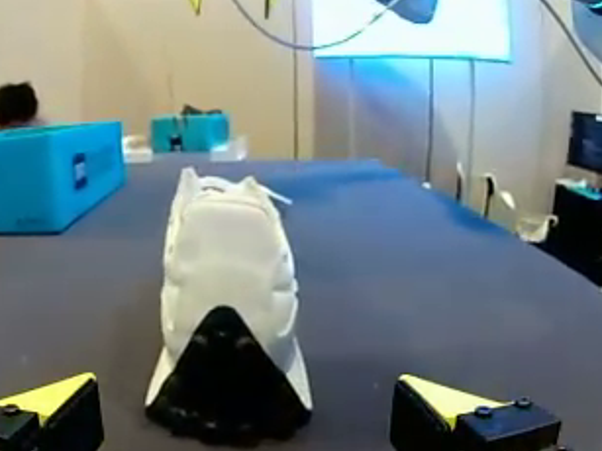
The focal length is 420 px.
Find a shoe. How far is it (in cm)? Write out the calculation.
Pixel: (228, 377)
Edge pixels: (162, 300), (294, 316)
Size in pixels = √((294 - 162)² + (316 - 300)²) = 133 px
True size ≈ 6.2 cm
Depth = focal length · true size / size in pixels = 420 · 6.2 / 133 = 19.6 cm
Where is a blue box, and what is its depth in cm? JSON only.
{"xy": [24, 181], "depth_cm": 51.2}
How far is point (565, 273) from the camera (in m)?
0.38
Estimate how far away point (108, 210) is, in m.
0.66
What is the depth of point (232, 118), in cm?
248.5
